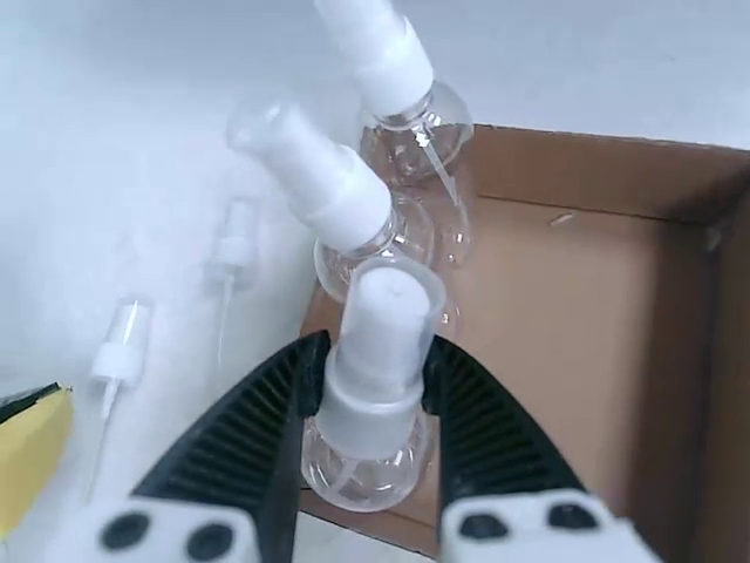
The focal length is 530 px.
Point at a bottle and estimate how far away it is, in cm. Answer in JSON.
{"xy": [368, 440], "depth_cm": 13.0}
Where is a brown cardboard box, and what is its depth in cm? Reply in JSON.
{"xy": [607, 316], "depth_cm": 22.9}
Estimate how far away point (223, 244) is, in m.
0.29
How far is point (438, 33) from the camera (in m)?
0.31
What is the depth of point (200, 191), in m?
0.31
